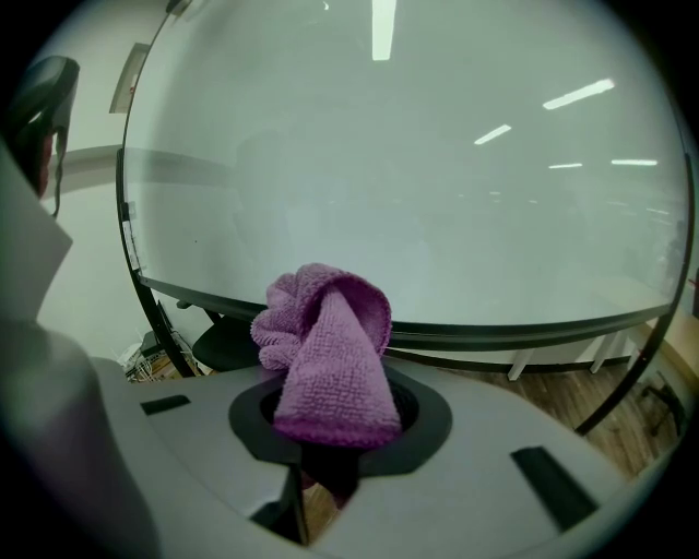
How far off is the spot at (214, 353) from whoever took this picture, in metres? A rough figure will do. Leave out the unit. 0.54
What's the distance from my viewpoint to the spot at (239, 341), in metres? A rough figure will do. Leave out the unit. 0.60
